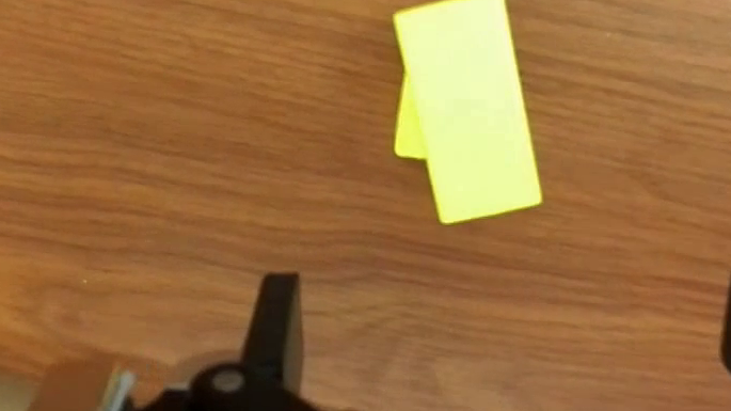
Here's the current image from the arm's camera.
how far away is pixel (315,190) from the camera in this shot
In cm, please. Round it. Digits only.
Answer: 27
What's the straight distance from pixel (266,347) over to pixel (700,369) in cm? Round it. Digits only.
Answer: 20
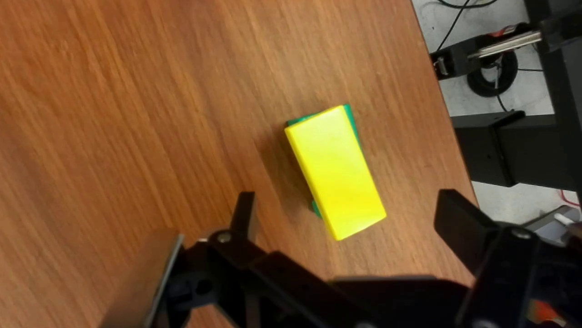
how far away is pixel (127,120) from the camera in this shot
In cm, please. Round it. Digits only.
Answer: 18
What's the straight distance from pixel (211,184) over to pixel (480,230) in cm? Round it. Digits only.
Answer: 13
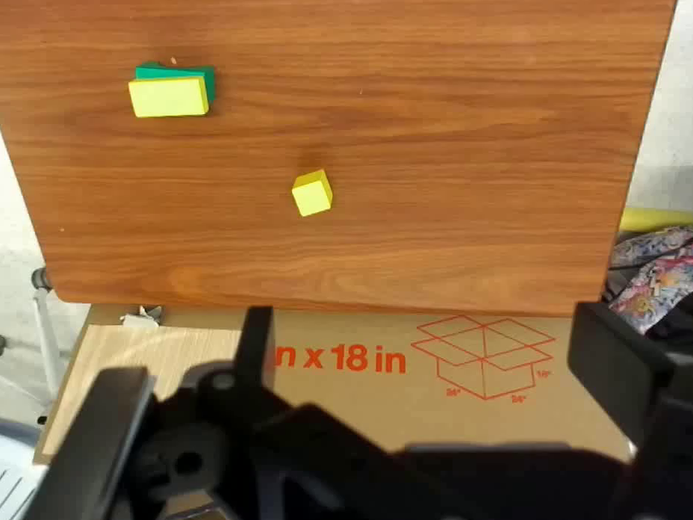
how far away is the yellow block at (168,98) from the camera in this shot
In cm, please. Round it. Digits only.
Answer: 45
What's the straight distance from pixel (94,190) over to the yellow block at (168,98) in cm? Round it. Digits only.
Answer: 16
